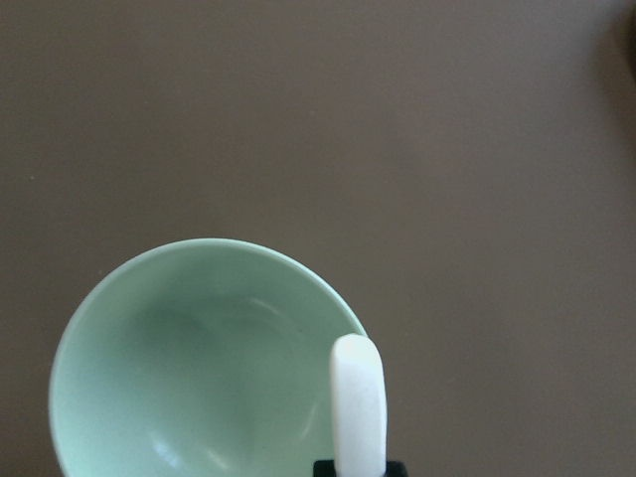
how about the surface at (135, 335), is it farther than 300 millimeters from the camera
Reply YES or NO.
NO
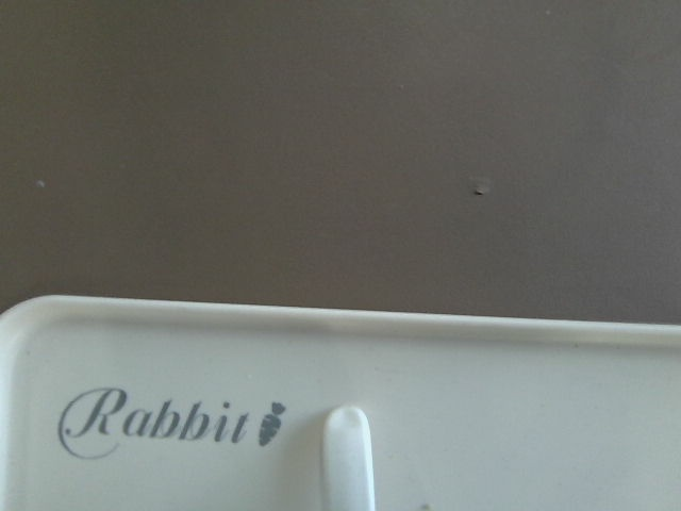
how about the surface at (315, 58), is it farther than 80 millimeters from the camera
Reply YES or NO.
YES
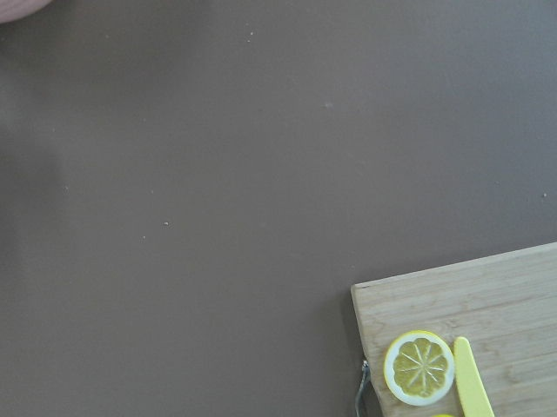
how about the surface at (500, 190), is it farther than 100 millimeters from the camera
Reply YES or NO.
YES
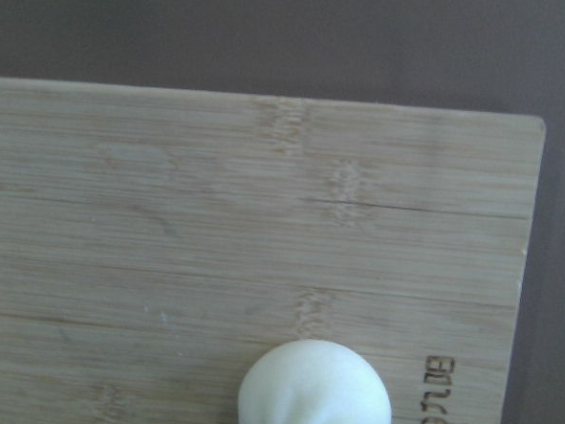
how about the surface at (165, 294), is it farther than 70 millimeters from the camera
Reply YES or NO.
YES
